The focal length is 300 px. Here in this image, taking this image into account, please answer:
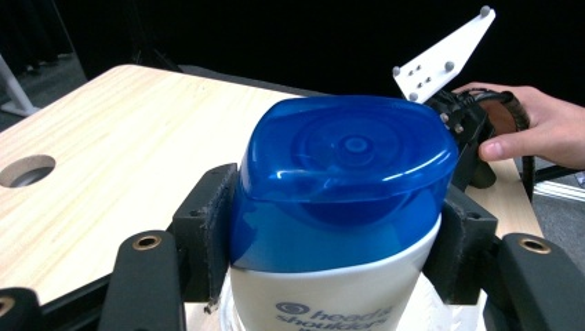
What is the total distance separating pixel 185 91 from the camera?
434 mm

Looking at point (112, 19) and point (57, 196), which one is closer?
point (57, 196)

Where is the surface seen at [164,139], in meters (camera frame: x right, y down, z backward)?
(-0.151, -0.031, -0.354)

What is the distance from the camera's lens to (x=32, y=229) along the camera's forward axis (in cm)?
25.9

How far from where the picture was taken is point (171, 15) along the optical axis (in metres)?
1.245

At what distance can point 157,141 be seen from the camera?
352mm

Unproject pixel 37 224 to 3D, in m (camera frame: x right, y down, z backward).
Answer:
(-0.225, 0.052, -0.263)

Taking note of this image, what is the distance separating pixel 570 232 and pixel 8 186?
5.171 ft

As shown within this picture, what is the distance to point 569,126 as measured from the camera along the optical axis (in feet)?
0.808

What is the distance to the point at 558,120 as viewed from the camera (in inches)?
9.89

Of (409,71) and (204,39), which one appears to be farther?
(204,39)

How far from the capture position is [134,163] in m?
0.324

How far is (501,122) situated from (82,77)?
6.630 ft

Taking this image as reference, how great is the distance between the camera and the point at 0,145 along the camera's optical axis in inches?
13.07

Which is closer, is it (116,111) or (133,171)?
(133,171)

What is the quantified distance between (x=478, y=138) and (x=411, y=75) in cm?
7.7

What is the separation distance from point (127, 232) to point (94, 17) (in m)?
1.337

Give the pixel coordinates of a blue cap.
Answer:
(345,179)
